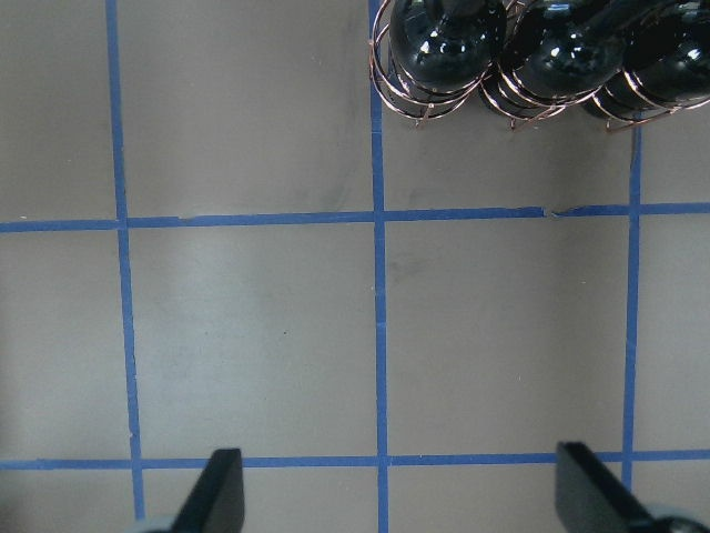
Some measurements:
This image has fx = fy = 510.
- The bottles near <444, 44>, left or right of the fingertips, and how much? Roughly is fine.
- That's 4 centimetres to the right.
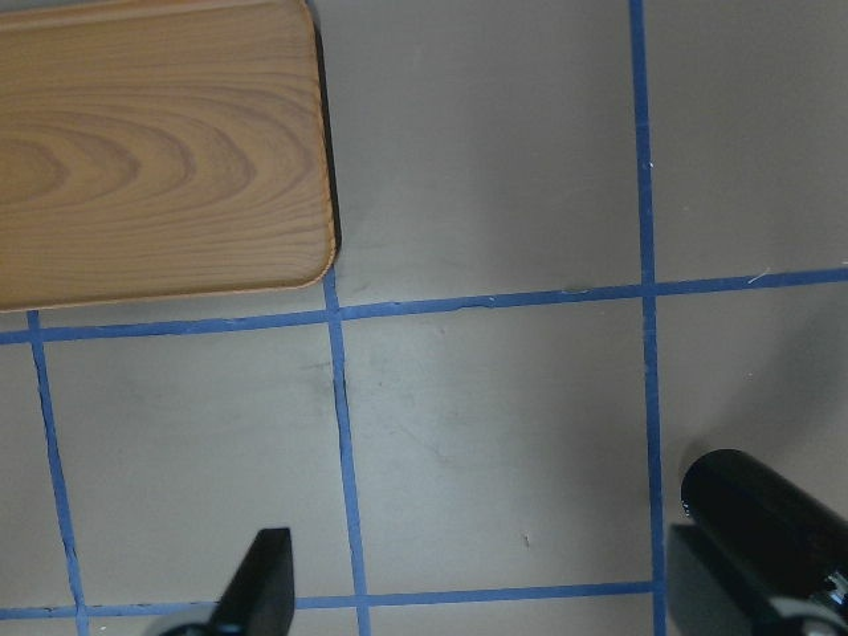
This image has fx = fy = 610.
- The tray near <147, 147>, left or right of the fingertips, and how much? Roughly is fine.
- That's 23 centimetres to the left.
